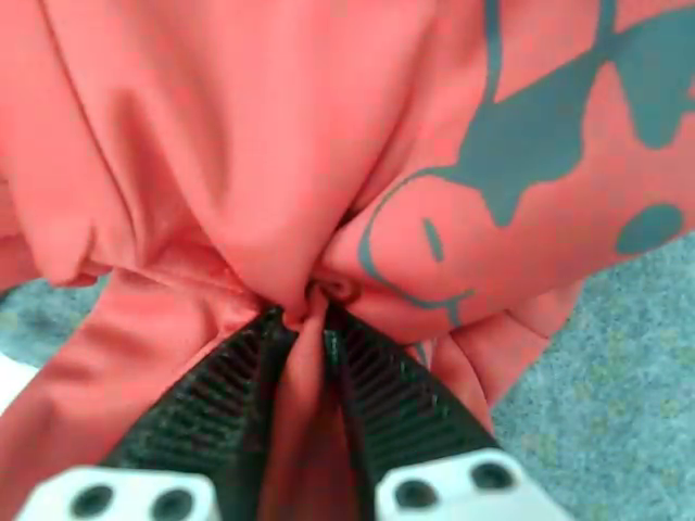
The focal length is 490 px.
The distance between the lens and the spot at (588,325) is 136 millimeters.
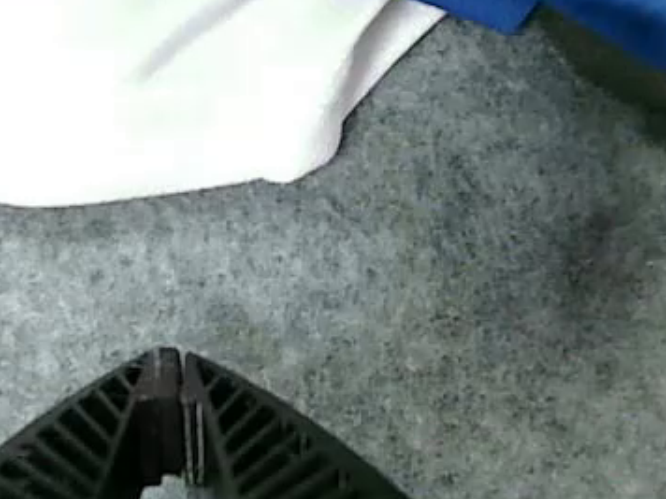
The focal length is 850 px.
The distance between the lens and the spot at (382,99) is 142 millimeters.
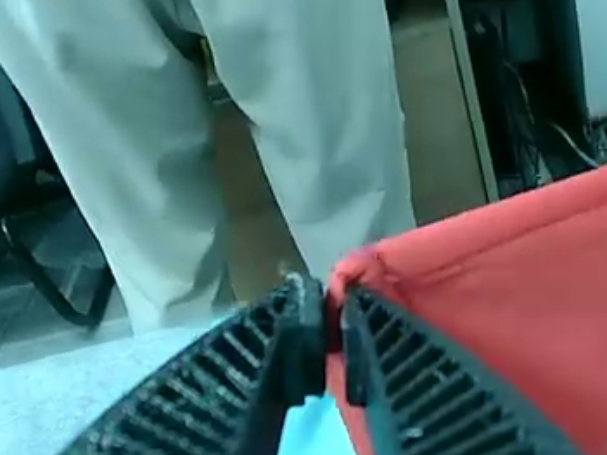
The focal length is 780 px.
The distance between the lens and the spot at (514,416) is 94 millimeters.
